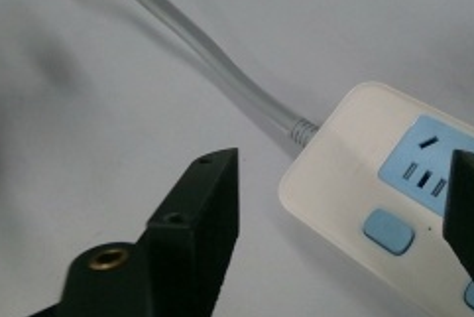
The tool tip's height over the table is 9 centimeters.
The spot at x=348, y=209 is 3 centimeters above the table.
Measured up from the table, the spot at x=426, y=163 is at 3 centimeters.
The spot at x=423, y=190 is 3 centimeters above the table.
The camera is 19 centimeters above the table.
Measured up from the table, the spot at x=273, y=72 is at 0 centimeters.
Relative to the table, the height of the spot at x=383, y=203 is 3 centimeters.
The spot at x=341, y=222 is 3 centimeters above the table.
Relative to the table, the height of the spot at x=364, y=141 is 3 centimeters.
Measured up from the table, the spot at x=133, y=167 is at 0 centimeters.
